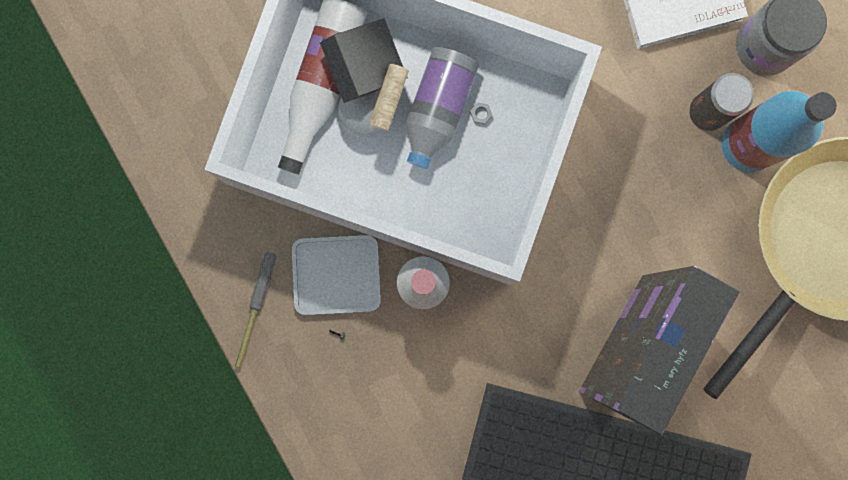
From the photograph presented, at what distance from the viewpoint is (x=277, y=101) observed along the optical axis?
5.370 ft

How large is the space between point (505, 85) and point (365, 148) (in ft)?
0.68

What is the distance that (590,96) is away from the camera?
164.0 cm

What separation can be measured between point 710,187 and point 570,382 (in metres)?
0.32

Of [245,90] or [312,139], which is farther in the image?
[312,139]

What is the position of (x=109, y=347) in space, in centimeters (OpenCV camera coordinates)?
(-62.2, 21.2, 241.4)

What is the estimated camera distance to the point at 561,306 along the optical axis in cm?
162.3

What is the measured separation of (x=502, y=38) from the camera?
1.54 metres

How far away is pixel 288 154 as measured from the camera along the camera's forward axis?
62.68 inches

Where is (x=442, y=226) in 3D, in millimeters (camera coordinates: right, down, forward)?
(25, -18, 1627)

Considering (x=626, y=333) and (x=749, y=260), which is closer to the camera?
(x=626, y=333)

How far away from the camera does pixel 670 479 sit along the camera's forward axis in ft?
5.22

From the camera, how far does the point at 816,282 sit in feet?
5.32

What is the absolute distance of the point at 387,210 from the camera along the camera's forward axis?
1628 mm

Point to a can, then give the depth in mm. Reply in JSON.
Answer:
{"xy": [721, 102], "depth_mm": 1505}

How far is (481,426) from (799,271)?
0.47 metres

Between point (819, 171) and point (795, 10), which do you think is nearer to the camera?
point (795, 10)

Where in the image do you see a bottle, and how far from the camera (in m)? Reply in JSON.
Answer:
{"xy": [423, 283], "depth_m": 1.469}

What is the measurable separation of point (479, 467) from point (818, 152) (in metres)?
0.61
